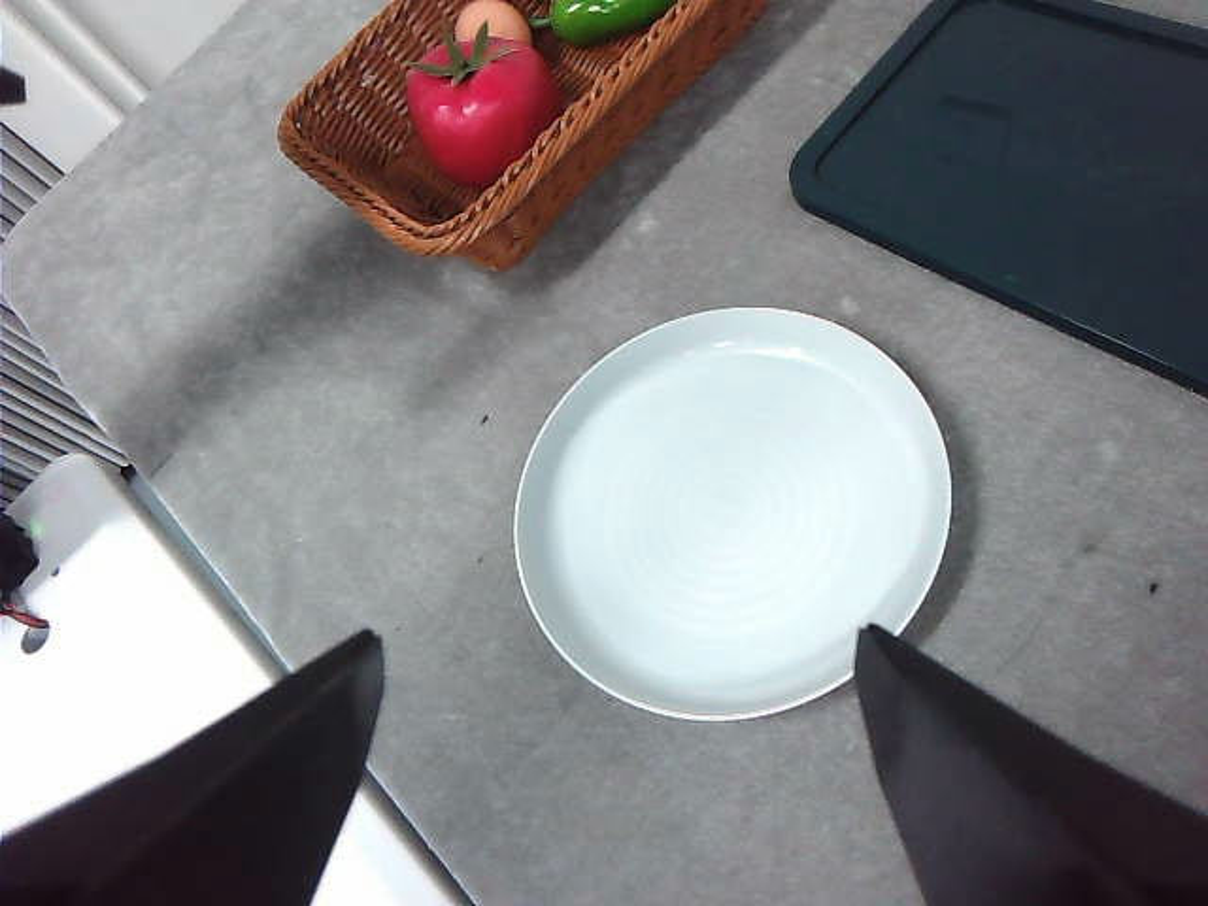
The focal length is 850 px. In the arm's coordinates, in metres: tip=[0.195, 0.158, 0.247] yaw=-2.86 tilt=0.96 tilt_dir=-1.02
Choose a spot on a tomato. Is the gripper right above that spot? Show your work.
Tomato: at (484, 95)
Where the gripper would land: (843, 840)
Error right in the image ≈ -0.124 m
Error up in the image ≈ 0.342 m
Image right, in the arm's axes = (cos(yaw), sin(yaw)) = (cos(-2.86), sin(-2.86)) = (-0.961, -0.278)
Image up, in the arm's axes = (-sin(yaw), cos(yaw)) = (0.278, -0.961)
Move = error right * image right + error up * image up = -0.124 * (-0.961, -0.278) + 0.342 * (0.278, -0.961) = (0.214, -0.294) m
Target = tip + move = (0.195, 0.158) + (0.214, -0.294) = (0.409, -0.136) m
Length of the move = sqrt(0.214^2 + (-0.294)^2) = 0.364 m
Lined up (within 0.02 m)? 0.364 >= 0.02, so no
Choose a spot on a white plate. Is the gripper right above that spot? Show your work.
White plate: at (737, 495)
Where the gripper would land: (843, 840)
Error right in the image ≈ -0.026 m
Error up in the image ≈ 0.136 m
Image right, in the arm's axes = (cos(yaw), sin(yaw)) = (cos(-2.86), sin(-2.86)) = (-0.961, -0.278)
Image up, in the arm's axes = (-sin(yaw), cos(yaw)) = (0.278, -0.961)
Move = error right * image right + error up * image up = -0.026 * (-0.961, -0.278) + 0.136 * (0.278, -0.961) = (0.063, -0.123) m
Target = tip + move = (0.195, 0.158) + (0.063, -0.123) = (0.258, 0.035) m
Length of the move = sqrt(0.063^2 + (-0.123)^2) = 0.138 m
Lined up (within 0.02 m)? 0.138 >= 0.02, so no
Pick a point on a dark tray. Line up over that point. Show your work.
Dark tray: at (1022, 146)
Where the gripper would land: (843, 840)
Error right in the image ≈ 0.121 m
Error up in the image ≈ 0.289 m
Image right, in the arm's axes = (cos(yaw), sin(yaw)) = (cos(-2.86), sin(-2.86)) = (-0.961, -0.278)
Image up, in the arm's axes = (-sin(yaw), cos(yaw)) = (0.278, -0.961)
Move = error right * image right + error up * image up = 0.121 * (-0.961, -0.278) + 0.289 * (0.278, -0.961) = (-0.036, -0.311) m
Target = tip + move = (0.195, 0.158) + (-0.036, -0.311) = (0.159, -0.153) m
Length of the move = sqrt((-0.036)^2 + (-0.311)^2) = 0.313 m
Already lined up (within 0.02 m)? 0.313 >= 0.02, so no
